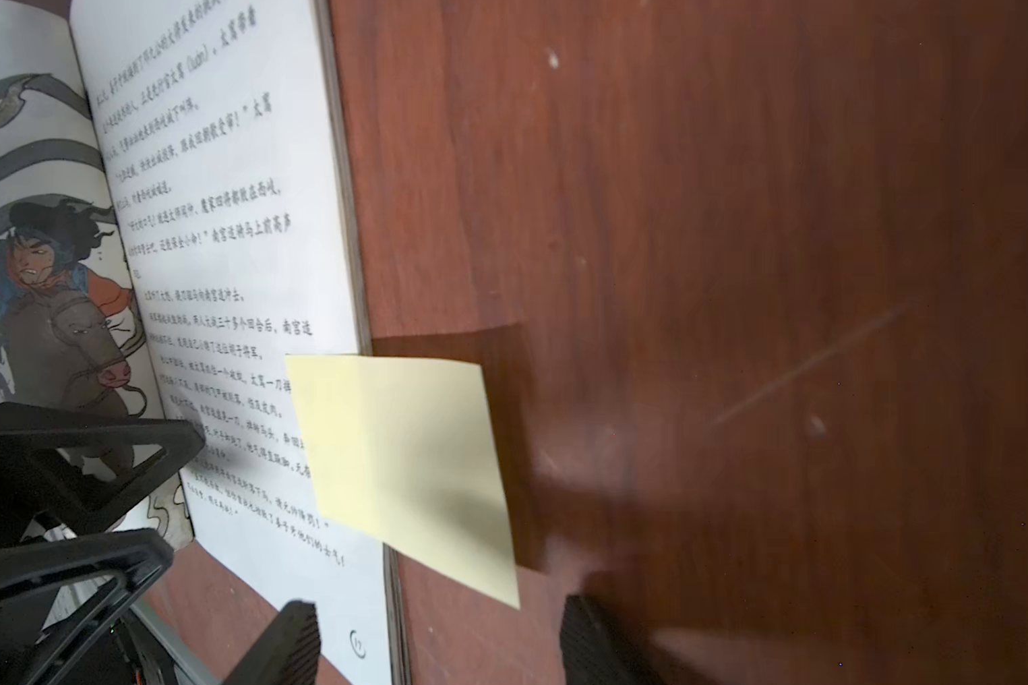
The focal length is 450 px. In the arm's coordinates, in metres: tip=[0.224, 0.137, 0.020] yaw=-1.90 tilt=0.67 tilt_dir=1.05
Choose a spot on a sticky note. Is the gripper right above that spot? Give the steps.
Sticky note: at (406, 460)
Spot straight below the gripper: (493, 578)
Error right in the picture ≈ -0.027 m
Error up in the picture ≈ 0.020 m
Picture right, in the arm's axes = (cos(yaw), sin(yaw)) = (cos(-1.90), sin(-1.90)) = (-0.323, -0.946)
Picture up, in the arm's axes = (-sin(yaw), cos(yaw)) = (0.946, -0.323)
Move = error right * picture right + error up * picture up = -0.027 * (-0.323, -0.946) + 0.020 * (0.946, -0.323) = (0.028, 0.019) m
Target = tip + move = (0.224, 0.137) + (0.028, 0.019) = (0.252, 0.156) m
Length of the move = sqrt(0.028^2 + 0.019^2) = 0.034 m
Lined up (within 0.02 m)? 0.034 >= 0.02, so no
